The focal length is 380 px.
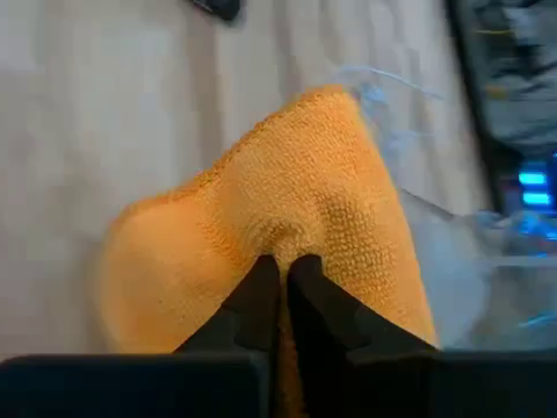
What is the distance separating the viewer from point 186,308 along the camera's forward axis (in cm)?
10.7

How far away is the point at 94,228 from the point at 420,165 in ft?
1.280

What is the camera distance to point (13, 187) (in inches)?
8.30

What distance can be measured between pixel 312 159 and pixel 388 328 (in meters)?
0.057

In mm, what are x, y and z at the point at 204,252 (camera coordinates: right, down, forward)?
(-22, 13, 112)

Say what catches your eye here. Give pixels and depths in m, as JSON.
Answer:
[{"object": "orange-yellow microfiber cloth", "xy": [261, 199], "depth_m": 0.110}]

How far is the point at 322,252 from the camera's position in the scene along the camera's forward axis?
4.10 inches

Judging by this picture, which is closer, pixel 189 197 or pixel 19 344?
pixel 189 197

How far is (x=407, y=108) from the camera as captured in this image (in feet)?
1.606

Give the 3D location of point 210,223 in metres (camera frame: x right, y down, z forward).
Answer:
(-0.021, 0.005, 0.115)

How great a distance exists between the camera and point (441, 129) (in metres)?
0.529

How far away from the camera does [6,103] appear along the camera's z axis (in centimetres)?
21.6

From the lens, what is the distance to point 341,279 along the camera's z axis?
104 mm

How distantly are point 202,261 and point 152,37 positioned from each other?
9.63 inches

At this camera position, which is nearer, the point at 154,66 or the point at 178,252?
the point at 178,252

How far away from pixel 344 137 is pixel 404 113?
40.4 cm

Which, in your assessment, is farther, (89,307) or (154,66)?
(154,66)

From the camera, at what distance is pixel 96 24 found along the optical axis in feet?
0.858
